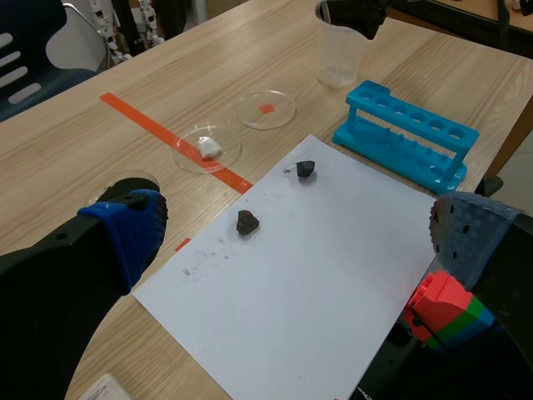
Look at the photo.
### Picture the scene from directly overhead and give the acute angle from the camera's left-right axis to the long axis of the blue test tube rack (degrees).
41 degrees

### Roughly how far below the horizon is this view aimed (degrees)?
51 degrees

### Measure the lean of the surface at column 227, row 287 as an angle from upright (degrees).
89 degrees

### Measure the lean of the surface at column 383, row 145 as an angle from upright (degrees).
87 degrees

